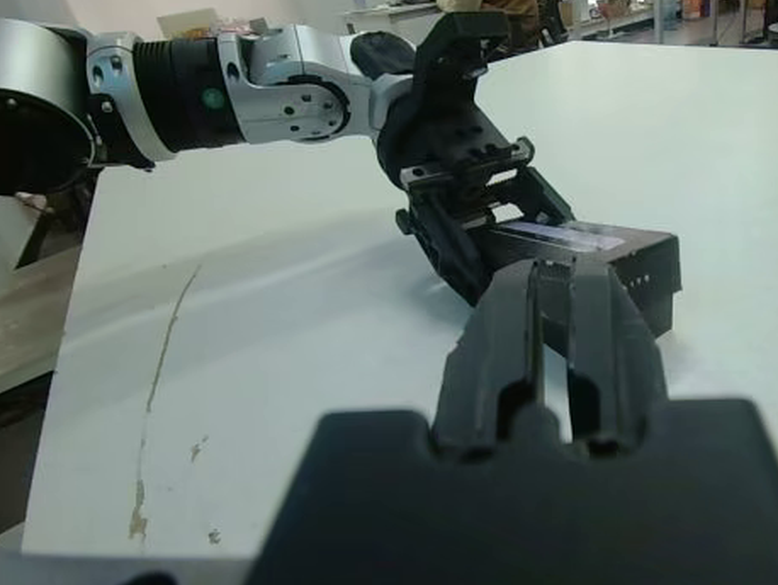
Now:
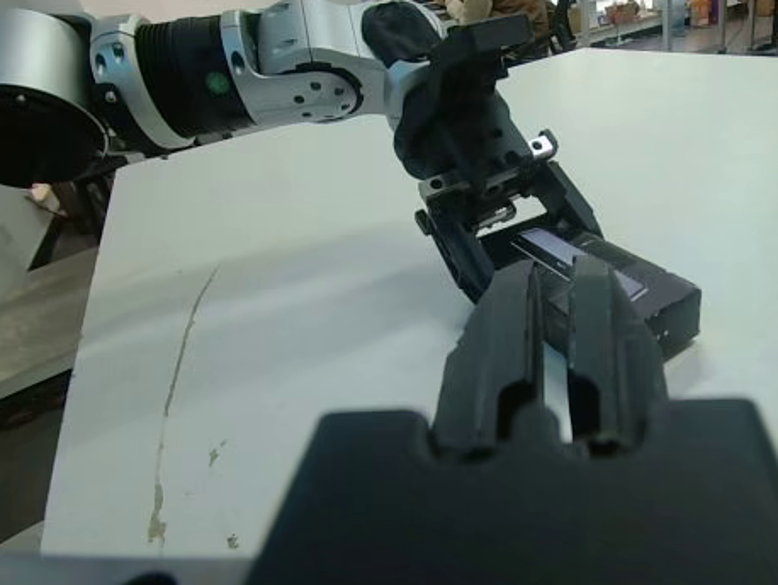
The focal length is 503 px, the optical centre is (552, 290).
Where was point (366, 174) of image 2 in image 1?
[353, 167]
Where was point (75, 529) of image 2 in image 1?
[55, 527]
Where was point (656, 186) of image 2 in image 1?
[645, 177]
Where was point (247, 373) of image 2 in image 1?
[230, 367]
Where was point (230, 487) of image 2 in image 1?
[212, 482]
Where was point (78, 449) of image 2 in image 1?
[60, 446]
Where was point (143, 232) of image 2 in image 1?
[127, 227]
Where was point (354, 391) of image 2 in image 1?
[339, 385]
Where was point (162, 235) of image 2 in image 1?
[146, 230]
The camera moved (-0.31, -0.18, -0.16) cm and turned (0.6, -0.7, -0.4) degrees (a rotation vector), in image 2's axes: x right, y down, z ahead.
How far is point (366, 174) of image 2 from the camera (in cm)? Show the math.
In image 1: (353, 167)
Lens distortion: small
Without the rotation = (353, 167) rotated by (-0.6, 0.7, 0.4) degrees = (361, 172)
Parallax in x = 361 - 366 = -5 px, too small to triangulate
Depth by eye ≈ 49.7 cm
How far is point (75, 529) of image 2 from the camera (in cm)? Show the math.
In image 1: (55, 527)
Lens distortion: too large to triangulate
Depth by eye ≈ 17.8 cm
